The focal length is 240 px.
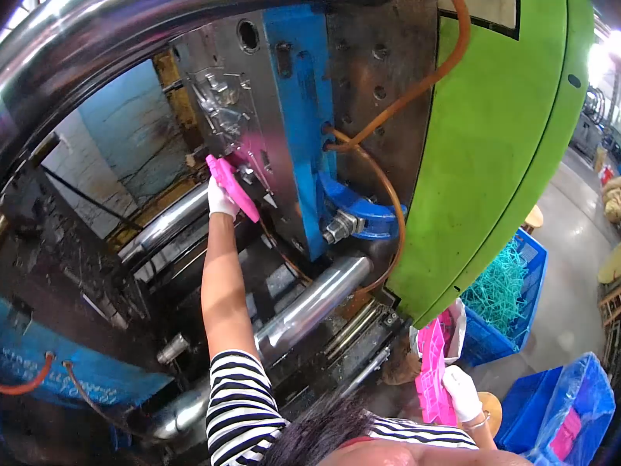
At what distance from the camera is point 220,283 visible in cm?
37.7

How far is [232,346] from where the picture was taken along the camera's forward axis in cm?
30.7

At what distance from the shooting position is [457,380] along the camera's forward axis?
338mm

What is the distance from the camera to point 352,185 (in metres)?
0.445

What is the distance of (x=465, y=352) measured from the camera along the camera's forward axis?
1137 millimetres

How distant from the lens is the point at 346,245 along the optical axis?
0.608 metres

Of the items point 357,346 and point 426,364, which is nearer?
point 426,364

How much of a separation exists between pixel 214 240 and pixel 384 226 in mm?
318

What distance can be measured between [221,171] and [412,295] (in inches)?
21.15

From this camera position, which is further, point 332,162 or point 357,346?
point 357,346

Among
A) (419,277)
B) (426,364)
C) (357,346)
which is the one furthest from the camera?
(357,346)

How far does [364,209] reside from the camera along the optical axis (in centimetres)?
37.2

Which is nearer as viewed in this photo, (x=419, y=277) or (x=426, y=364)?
(x=426, y=364)

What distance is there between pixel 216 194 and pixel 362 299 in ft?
1.694

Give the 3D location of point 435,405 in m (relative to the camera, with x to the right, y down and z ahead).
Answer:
(0.225, 0.307, 0.305)

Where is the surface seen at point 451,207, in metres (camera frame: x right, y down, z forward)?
(0.200, -0.037, 0.299)

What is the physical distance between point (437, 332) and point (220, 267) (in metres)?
0.432

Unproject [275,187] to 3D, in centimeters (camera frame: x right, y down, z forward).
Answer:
(-6.9, -9.0, 47.0)

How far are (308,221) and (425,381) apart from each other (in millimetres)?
378

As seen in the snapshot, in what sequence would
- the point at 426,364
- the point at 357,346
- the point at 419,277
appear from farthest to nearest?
the point at 357,346, the point at 419,277, the point at 426,364

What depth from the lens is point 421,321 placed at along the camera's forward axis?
0.569 metres

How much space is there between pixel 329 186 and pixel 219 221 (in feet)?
0.795

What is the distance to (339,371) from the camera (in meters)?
0.588
